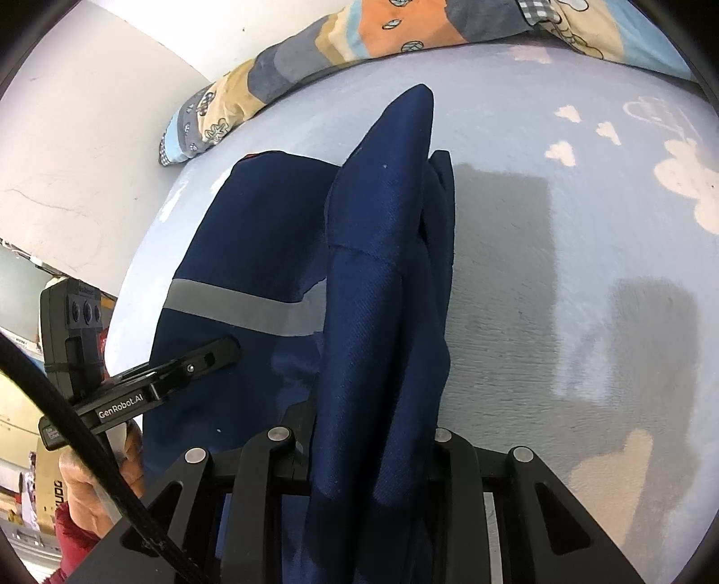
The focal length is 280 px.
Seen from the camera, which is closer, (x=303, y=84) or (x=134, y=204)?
(x=303, y=84)

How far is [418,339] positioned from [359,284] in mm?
23

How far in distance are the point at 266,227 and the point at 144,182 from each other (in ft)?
3.374

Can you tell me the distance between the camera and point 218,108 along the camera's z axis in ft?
1.735

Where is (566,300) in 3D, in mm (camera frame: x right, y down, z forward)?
(114, -5, 117)

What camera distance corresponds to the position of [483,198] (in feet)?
0.537

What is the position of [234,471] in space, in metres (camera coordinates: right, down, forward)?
(-0.034, 0.046, 0.064)

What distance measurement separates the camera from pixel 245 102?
49.6cm

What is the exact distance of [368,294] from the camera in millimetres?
75

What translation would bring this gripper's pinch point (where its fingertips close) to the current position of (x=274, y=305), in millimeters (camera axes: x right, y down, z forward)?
(-55, -39, 51)

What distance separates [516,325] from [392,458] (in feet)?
0.340

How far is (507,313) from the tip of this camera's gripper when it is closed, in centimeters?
8.8

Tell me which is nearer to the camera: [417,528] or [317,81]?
[417,528]

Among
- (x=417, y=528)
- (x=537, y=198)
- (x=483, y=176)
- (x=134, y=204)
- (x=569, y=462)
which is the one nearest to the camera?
(x=417, y=528)

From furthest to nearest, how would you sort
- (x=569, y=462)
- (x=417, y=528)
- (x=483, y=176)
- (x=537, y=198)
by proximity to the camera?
(x=483, y=176) > (x=537, y=198) > (x=569, y=462) > (x=417, y=528)

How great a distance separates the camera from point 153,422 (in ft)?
0.447

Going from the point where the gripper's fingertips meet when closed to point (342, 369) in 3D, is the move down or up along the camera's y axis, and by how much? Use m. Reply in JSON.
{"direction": "up", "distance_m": 0.021}

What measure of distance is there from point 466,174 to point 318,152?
0.193m

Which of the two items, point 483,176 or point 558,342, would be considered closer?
point 558,342

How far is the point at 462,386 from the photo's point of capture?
133 mm

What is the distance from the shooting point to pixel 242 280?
0.566 ft

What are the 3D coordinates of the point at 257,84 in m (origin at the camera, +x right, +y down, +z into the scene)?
(-0.221, -0.511, 0.442)

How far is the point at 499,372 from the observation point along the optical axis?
0.412ft

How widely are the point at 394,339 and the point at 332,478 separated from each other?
0.043 m

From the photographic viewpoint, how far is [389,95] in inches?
10.95

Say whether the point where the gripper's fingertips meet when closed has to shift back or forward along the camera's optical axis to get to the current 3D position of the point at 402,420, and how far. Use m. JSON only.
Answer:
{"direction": "back", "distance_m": 0.060}

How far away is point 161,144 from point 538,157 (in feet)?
3.827
